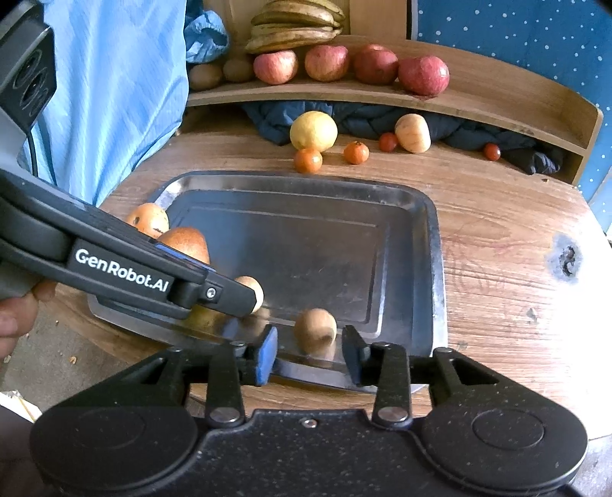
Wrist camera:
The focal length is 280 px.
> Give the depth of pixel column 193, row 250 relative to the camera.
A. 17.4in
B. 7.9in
B
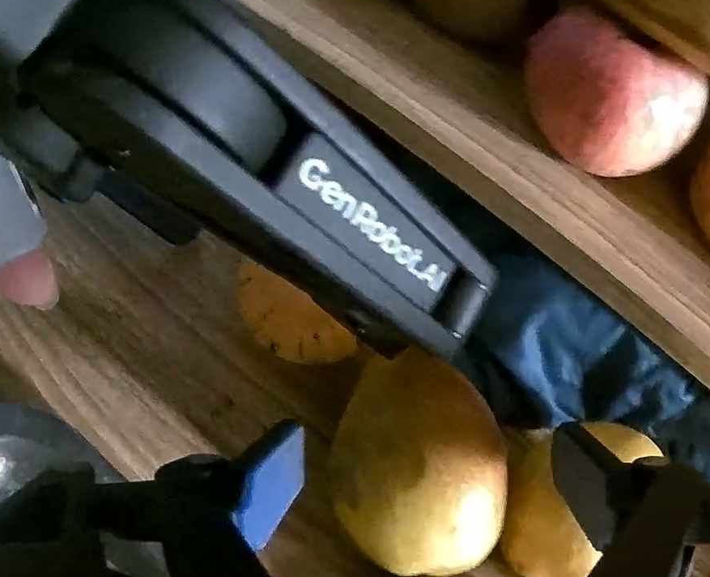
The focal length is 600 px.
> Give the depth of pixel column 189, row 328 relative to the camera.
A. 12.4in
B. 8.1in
B
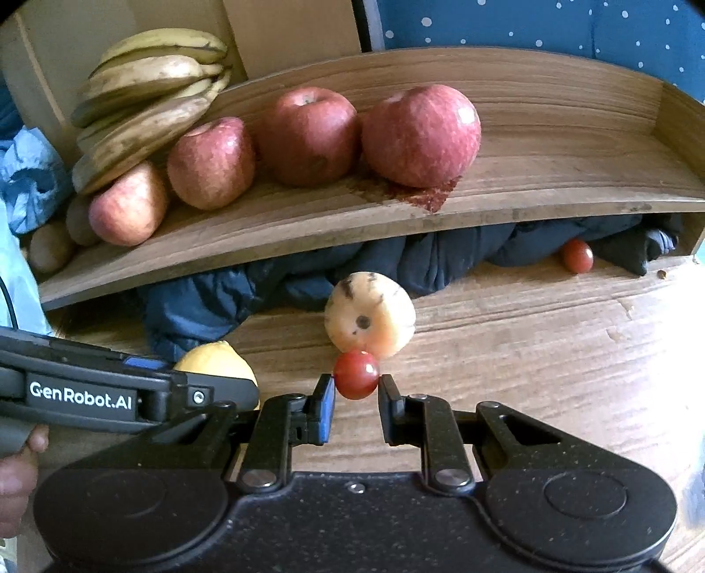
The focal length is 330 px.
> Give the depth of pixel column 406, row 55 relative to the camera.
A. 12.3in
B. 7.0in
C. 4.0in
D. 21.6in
B
